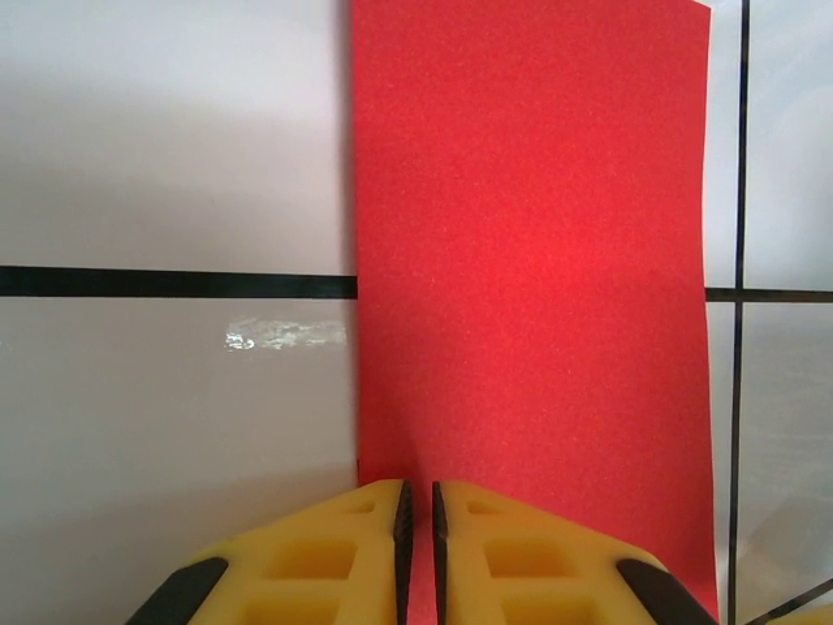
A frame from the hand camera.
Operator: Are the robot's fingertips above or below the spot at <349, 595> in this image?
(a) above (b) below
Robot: a
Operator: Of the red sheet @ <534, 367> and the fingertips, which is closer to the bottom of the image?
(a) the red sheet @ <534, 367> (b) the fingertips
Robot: b
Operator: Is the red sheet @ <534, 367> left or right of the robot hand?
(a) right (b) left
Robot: a
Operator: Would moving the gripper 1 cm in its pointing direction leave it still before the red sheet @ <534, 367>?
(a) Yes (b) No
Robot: a
